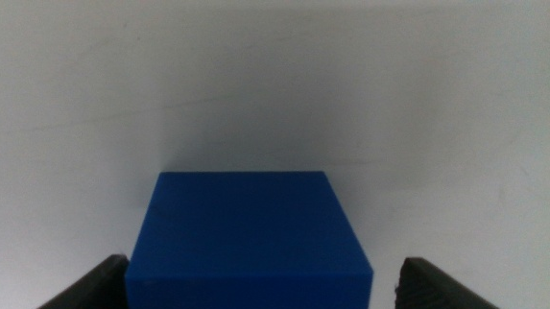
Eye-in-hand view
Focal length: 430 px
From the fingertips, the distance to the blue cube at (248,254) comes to 2 cm.
